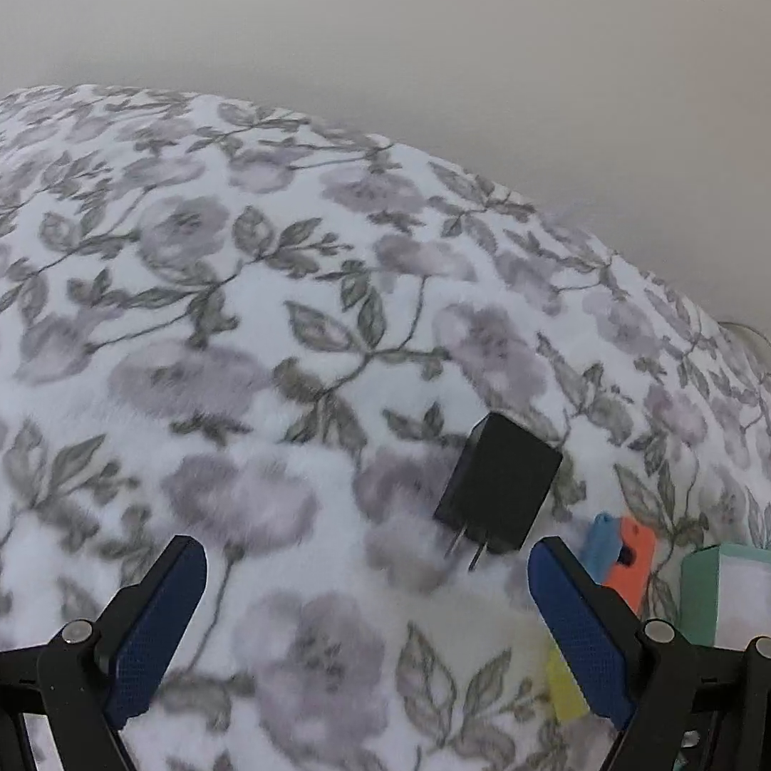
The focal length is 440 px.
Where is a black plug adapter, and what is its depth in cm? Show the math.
Pixel: (499, 496)
Opposite edges: (471, 541), (525, 429)
Size in the image = √((525 − 471)² + (541 − 429)²) = 124 px
Physical size ≈ 5.5 cm
Distance from the camera = focal length × physical size ÷ size in the image = 440 × 5.5 ÷ 124 = 19.5 cm
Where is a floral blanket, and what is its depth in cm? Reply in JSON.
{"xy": [153, 360], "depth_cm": 20.0}
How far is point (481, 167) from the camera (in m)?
0.341
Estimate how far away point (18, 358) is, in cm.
18.5
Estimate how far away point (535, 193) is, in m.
0.342
